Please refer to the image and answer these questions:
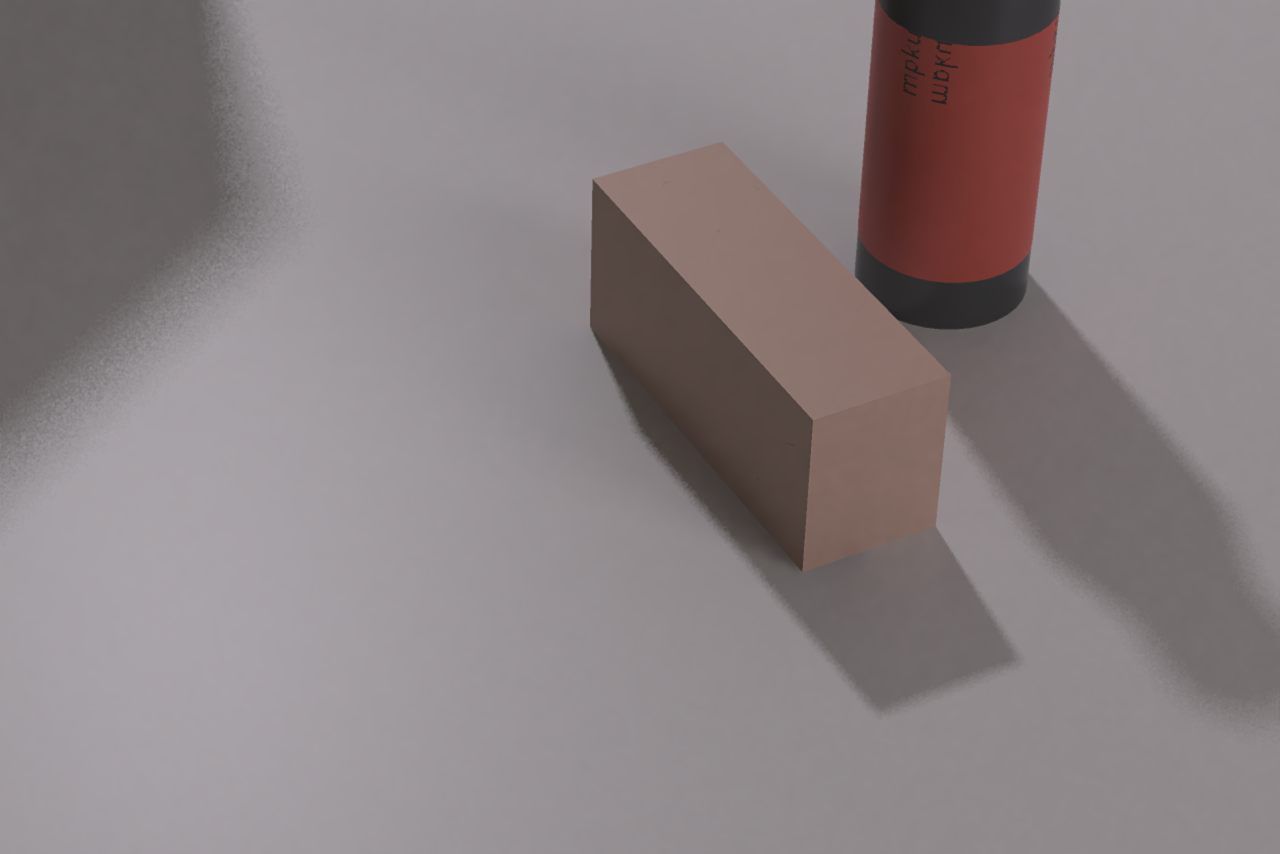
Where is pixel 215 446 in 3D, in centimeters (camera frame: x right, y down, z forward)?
(-10.3, 0.5, 82.3)

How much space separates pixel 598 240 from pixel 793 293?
0.07m

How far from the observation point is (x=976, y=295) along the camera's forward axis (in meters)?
0.86

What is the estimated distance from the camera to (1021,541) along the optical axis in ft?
2.63

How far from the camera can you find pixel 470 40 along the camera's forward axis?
3.176ft

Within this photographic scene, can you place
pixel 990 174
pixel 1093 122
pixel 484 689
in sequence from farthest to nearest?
pixel 1093 122
pixel 990 174
pixel 484 689

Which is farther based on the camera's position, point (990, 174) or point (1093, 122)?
point (1093, 122)

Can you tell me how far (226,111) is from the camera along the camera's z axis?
0.94m

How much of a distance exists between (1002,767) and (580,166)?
249 mm

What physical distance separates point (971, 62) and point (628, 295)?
4.00 inches

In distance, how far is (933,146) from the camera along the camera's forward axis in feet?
2.73

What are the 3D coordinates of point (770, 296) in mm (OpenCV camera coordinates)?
(31, -31, 799)

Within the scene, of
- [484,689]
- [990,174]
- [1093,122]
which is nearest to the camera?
[484,689]

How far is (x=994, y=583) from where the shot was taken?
790 mm

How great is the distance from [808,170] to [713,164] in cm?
8.4

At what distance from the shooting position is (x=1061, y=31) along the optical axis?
0.98 metres

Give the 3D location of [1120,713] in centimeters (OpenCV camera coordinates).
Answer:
(10.7, 6.4, 75.7)

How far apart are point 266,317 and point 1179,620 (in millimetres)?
246

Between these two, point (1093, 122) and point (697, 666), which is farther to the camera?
point (1093, 122)

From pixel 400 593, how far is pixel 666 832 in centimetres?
9.7

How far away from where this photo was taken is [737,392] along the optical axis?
79.5 centimetres

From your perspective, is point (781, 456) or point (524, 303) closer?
point (781, 456)

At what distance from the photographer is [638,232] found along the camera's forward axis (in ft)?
2.69
